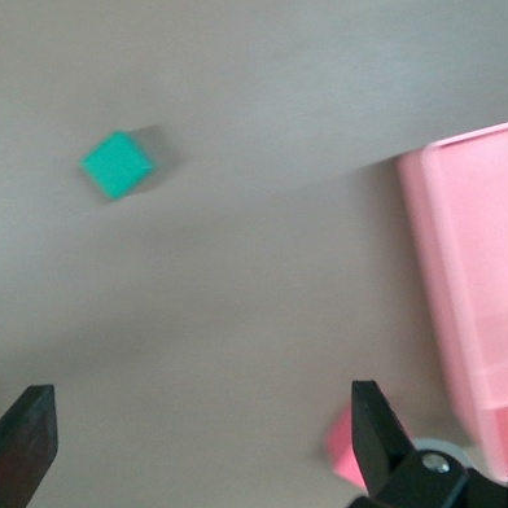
[request] How far are the fingers' ends from the green cube located at [118, 165], in mm? No need to be exact. Return JSON.
[reply] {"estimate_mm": 347}
